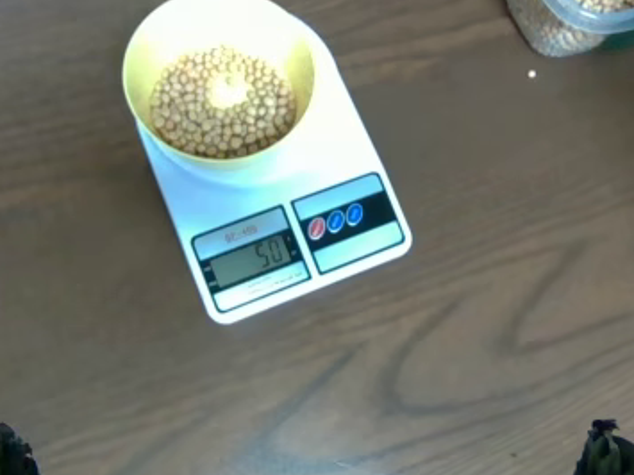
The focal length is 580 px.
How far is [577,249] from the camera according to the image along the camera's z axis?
0.44 metres

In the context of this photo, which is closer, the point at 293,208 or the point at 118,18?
the point at 293,208

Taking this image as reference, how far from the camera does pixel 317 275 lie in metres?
0.40

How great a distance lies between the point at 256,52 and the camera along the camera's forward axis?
0.40 meters

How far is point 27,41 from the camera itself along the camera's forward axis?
440 mm

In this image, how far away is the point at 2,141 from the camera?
41.4cm

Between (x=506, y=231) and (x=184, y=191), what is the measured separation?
0.779 ft

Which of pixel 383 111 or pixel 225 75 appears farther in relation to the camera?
pixel 383 111

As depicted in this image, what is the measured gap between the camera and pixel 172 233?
0.41 m

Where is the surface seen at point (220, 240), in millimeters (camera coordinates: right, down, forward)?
(-65, 2, 390)

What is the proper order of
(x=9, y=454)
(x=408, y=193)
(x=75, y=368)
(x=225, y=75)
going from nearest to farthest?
(x=9, y=454)
(x=75, y=368)
(x=225, y=75)
(x=408, y=193)

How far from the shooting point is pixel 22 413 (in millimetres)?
362

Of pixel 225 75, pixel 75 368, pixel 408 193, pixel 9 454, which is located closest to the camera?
pixel 9 454

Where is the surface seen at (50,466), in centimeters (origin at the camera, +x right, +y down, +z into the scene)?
(-16.7, 14.4, 35.4)

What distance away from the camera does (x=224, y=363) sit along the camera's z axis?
386 mm

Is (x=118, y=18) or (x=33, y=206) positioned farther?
(x=118, y=18)

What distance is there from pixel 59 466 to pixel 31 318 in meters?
0.10

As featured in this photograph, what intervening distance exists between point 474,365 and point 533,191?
5.68 inches

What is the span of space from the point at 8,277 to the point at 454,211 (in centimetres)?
31.9

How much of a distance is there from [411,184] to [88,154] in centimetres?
23.8

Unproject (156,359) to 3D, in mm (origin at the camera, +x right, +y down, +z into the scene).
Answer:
(-107, 81, 381)

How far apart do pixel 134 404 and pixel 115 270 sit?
0.09 m

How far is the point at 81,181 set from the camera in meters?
0.41
